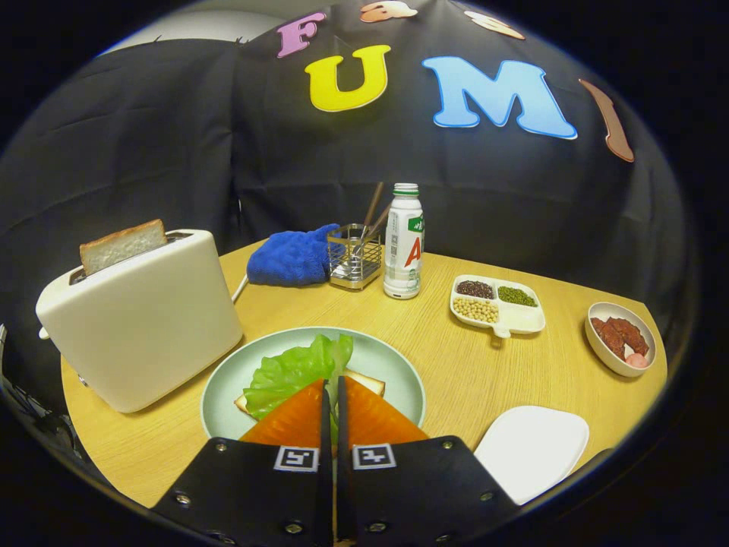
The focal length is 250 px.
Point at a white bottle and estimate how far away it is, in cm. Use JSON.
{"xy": [404, 243], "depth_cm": 35.9}
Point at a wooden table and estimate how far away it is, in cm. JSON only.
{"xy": [449, 357], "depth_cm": 26.8}
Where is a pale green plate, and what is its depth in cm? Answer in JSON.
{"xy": [408, 372], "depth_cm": 21.9}
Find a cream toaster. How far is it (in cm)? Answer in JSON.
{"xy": [146, 327], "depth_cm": 17.8}
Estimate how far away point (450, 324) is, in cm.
33.0
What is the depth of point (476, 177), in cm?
45.4
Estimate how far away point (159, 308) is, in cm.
19.0
